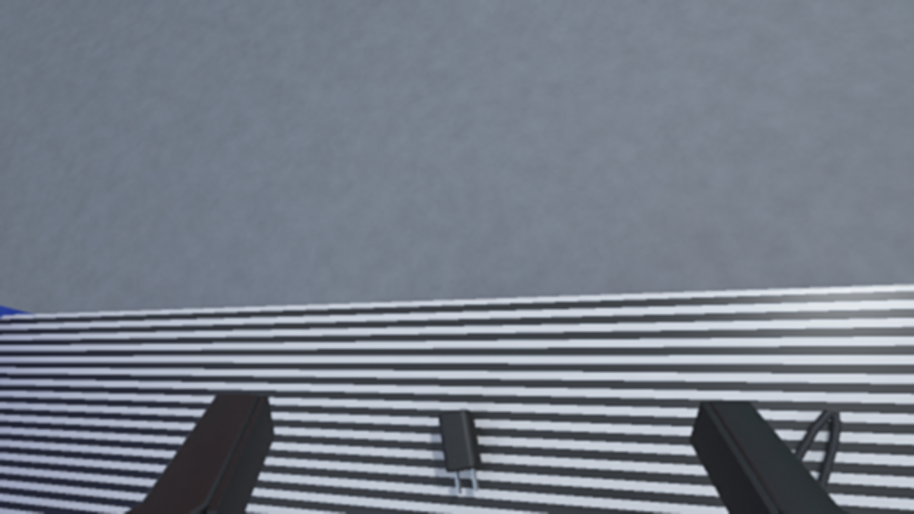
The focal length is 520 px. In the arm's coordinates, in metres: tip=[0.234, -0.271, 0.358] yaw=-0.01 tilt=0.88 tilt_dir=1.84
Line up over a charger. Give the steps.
Charger: pixel (460, 444)
Spot straight below the gripper: (584, 451)
Error right in the image ≈ -0.085 m
Error up in the image ≈ 0.004 m
Image right, in the arm's axes = (cos(yaw), sin(yaw)) = (cos(-0.01), sin(-0.01)) = (1.000, -0.010)
Image up, in the arm's axes = (-sin(yaw), cos(yaw)) = (0.010, 1.000)
Move = error right × image right + error up × image up = -0.085 × (1.000, -0.010) + 0.004 × (0.010, 1.000) = (-0.085, 0.005) m
Goal = tip + move = (0.234, -0.271) + (-0.085, 0.005) = (0.149, -0.266) m
Length of the move = √((-0.085)² + 0.005²) = 0.085 m
Already lined up (within 0.02 m)? 0.085 ≥ 0.02, so no
